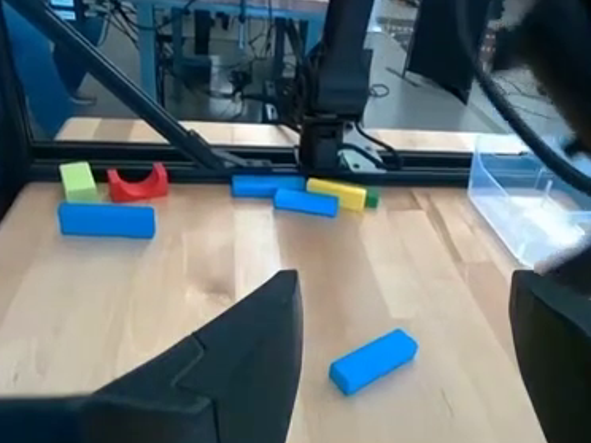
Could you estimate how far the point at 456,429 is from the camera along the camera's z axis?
1.253 ft

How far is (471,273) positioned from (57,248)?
42.3 centimetres

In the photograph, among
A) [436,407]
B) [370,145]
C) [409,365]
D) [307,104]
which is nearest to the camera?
[436,407]

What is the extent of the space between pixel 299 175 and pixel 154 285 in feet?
0.80

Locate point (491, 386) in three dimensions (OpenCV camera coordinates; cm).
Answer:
(16.4, 13.8, 41.7)

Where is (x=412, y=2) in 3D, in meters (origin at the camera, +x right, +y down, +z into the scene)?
(1.146, -2.151, 4.908)

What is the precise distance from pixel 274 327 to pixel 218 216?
0.53 meters

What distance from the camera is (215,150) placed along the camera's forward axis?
672mm

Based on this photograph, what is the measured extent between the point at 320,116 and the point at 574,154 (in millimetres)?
416

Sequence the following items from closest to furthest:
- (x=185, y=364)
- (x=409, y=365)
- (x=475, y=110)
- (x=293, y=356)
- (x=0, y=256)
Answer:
(x=185, y=364) < (x=293, y=356) < (x=409, y=365) < (x=0, y=256) < (x=475, y=110)

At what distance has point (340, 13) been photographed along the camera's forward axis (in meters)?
0.54

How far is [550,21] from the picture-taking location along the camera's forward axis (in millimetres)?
230

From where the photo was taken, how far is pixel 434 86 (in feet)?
12.08

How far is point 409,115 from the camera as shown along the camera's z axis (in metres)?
3.20

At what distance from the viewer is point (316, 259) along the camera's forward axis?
1.794 feet

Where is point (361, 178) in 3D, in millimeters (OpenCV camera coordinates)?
(88, -57, 676)

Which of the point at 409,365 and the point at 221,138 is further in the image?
the point at 221,138

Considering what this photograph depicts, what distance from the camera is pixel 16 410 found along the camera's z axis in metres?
0.04

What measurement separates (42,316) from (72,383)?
0.08 metres

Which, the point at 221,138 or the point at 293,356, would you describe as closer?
the point at 293,356

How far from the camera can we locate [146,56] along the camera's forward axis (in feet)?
6.13

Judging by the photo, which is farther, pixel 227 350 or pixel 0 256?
pixel 0 256

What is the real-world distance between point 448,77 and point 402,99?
1.402 feet
